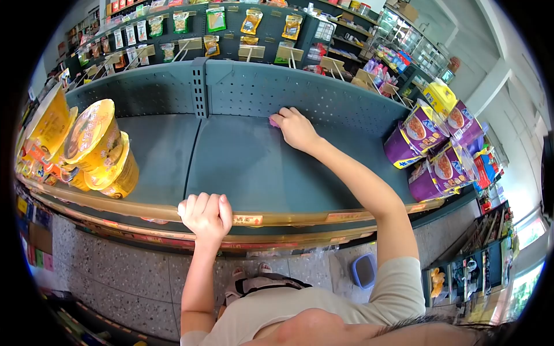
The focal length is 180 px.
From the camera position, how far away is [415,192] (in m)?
0.459

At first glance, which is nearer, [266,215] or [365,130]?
[266,215]

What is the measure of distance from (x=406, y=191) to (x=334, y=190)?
0.931 feet

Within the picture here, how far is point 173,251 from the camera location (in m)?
1.154

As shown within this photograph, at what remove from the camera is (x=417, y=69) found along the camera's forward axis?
131.8 cm

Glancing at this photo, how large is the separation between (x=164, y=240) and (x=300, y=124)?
0.775 metres

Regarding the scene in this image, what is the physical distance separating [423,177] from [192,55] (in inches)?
86.85

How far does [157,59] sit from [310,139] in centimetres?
191.8

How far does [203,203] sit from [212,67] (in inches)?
11.00

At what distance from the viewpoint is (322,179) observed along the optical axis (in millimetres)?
405

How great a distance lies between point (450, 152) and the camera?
317 mm

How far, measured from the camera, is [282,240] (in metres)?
0.772

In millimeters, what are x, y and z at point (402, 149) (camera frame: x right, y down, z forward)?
(359, -80, 453)

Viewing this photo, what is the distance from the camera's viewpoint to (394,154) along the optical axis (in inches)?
19.25

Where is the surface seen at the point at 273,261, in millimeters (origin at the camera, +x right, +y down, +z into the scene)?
(-97, 712, 1353)

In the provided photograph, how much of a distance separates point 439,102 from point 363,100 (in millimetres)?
566

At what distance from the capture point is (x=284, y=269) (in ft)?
4.436

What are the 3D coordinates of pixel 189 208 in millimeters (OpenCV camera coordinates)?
(-159, 54, 261)

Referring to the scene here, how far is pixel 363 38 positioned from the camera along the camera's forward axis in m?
2.658
